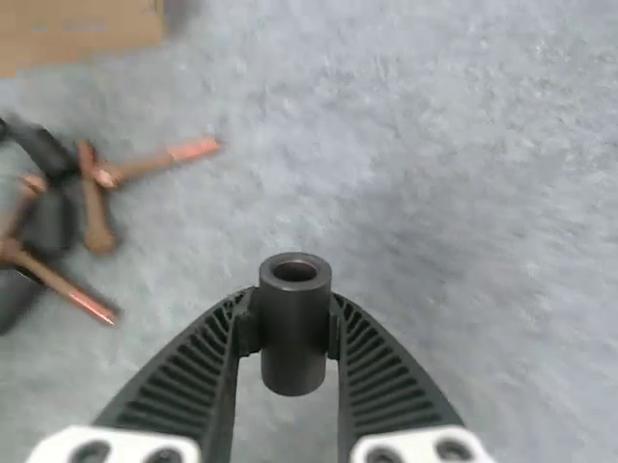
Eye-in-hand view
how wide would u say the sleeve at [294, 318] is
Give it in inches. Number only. 0.8
